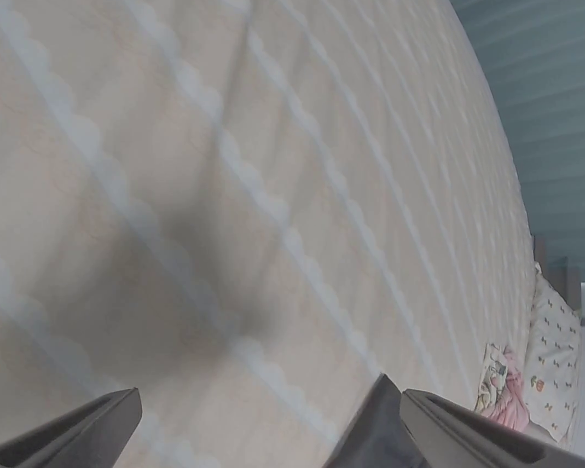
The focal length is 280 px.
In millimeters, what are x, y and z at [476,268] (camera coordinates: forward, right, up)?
(482, 346, -59)

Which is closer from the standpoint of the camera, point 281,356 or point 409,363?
point 281,356

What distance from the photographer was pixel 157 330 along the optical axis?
13.9cm

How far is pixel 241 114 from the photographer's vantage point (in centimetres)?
18.6

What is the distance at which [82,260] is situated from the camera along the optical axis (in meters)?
0.119

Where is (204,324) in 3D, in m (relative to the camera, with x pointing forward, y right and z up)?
(0.157, -0.052, -0.053)

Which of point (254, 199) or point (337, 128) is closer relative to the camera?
point (254, 199)

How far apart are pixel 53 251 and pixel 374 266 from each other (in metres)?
0.251

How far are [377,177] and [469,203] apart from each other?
30.6cm

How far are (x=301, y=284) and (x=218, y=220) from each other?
7.9cm

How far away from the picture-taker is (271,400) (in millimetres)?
182

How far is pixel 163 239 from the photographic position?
0.484ft

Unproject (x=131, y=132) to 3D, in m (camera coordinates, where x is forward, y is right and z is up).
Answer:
(0.140, -0.088, 0.058)

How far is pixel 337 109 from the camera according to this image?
254mm

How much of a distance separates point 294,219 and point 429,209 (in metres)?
0.234

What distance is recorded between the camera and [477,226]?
0.502 meters

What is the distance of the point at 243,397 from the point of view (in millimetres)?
168

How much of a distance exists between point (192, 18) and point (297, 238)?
0.176 meters

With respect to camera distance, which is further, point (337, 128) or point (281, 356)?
point (337, 128)

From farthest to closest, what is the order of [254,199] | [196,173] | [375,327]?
[375,327] → [254,199] → [196,173]

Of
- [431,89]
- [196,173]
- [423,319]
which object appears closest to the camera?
[196,173]

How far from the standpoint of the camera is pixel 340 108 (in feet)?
0.843

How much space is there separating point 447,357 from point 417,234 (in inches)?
8.25
